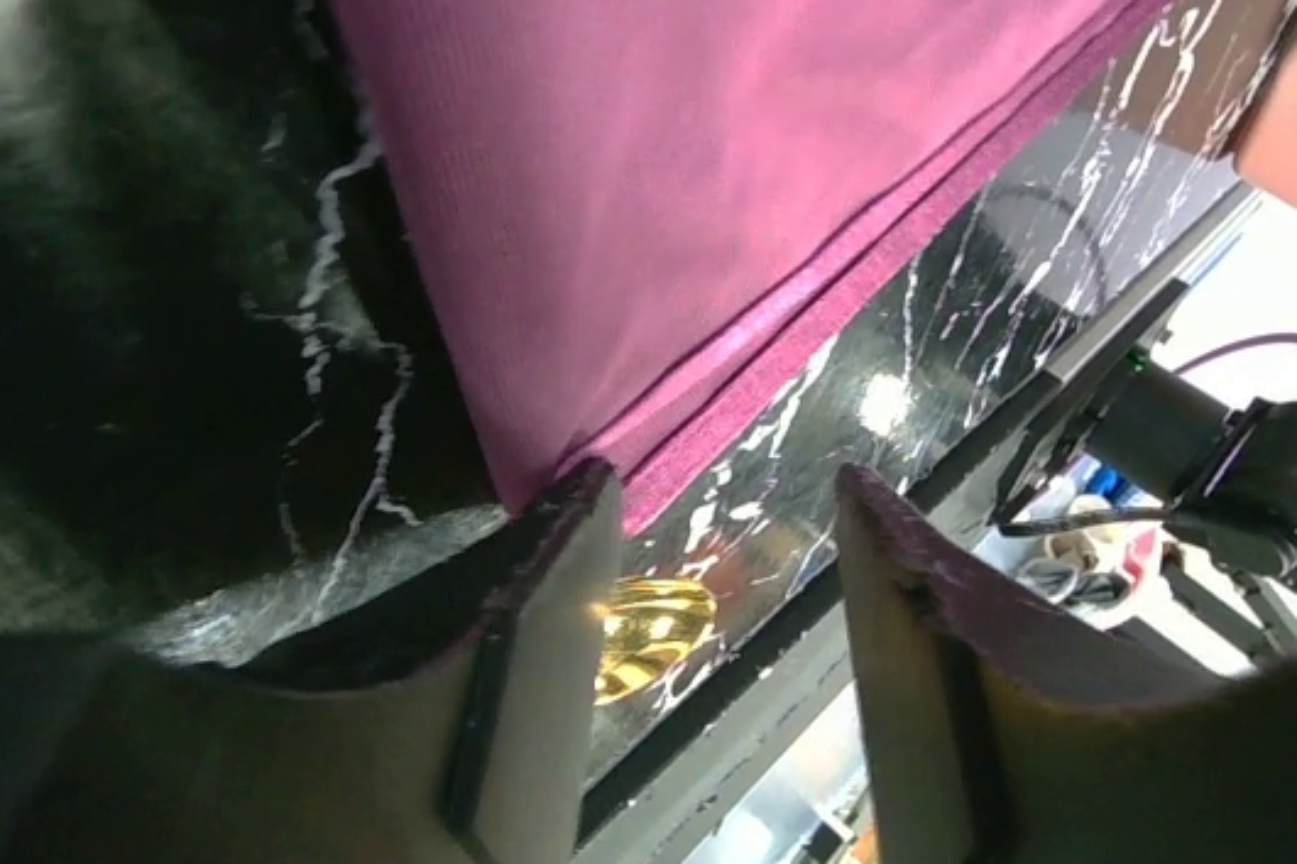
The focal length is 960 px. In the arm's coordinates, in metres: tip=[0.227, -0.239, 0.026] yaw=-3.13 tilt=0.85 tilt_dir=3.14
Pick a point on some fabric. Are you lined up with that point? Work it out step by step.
Fabric: at (708, 28)
Where the gripper would land, going straight down: (662, 433)
Gap right in the image ≈ 0.012 m
Gap up in the image ≈ 0.068 m
Image right, in the arm's axes = (cos(yaw), sin(yaw)) = (cos(-3.13), sin(-3.13)) = (-1.000, -0.012)
Image up, in the arm's axes = (-sin(yaw), cos(yaw)) = (0.012, -1.000)
Move = gap right × image right + gap up × image up = 0.012 × (-1.000, -0.012) + 0.068 × (0.012, -1.000) = (-0.011, -0.068) m
Target = tip + move = (0.227, -0.239) + (-0.011, -0.068) = (0.216, -0.307) m
Length of the move = √((-0.011)² + (-0.068)²) = 0.069 m
Lined up (within 0.02 m)? 0.069 ≥ 0.02, so no
